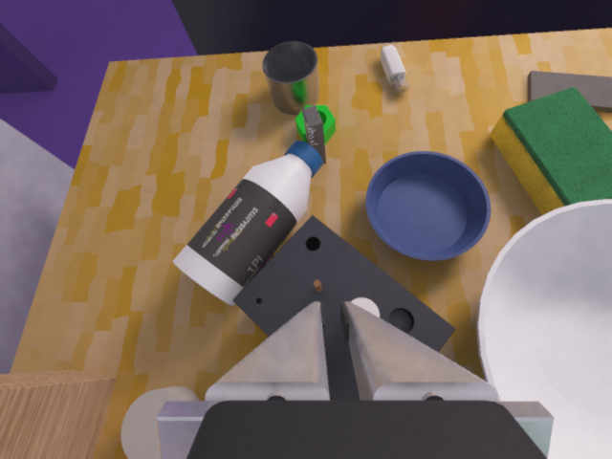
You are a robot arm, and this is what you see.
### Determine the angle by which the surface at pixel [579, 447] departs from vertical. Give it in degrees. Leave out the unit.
57

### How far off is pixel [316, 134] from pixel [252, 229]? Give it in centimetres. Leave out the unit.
9.2

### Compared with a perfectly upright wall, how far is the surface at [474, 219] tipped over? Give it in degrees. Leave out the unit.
23

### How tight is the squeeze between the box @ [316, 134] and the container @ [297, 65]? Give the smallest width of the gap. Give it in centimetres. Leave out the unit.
4.2

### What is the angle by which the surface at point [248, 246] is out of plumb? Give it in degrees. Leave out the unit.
49

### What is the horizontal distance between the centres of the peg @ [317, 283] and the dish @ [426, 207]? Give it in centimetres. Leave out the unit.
10.6

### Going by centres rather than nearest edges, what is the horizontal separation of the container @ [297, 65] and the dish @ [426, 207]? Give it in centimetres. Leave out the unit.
17.1

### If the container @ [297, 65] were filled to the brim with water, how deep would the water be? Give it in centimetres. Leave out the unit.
3.4

